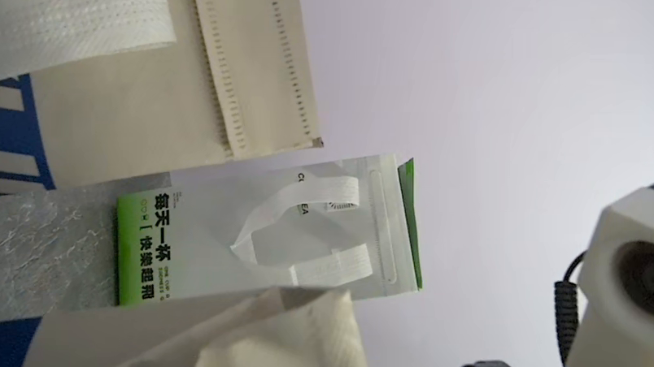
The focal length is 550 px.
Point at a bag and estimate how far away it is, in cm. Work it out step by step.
Position in the image: (316, 226)
Edge pixels: (119, 245), (414, 223)
Size in pixels = √((414 - 119)² + (245 - 223)²) = 296 px
Real size ≈ 26.9 cm
Depth = focal length × real size / size in pixels = 550 × 26.9 / 296 = 50.0 cm
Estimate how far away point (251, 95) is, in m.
0.18
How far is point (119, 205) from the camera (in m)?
0.52
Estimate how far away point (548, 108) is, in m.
0.69
